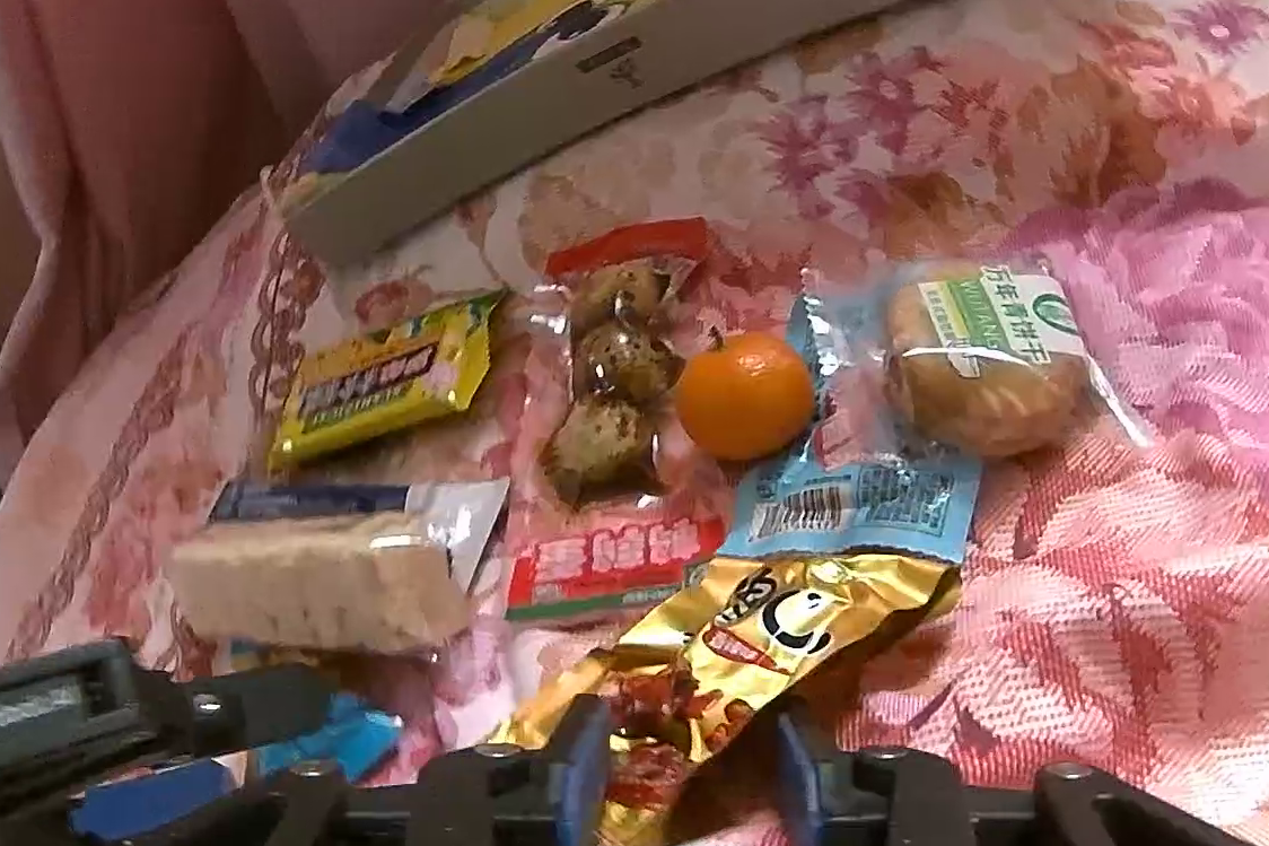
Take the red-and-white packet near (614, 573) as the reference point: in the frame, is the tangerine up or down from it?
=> up
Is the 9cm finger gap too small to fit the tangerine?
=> nope
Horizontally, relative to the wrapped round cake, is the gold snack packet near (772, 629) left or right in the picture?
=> left
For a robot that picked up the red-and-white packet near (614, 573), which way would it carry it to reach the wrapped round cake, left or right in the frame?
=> right
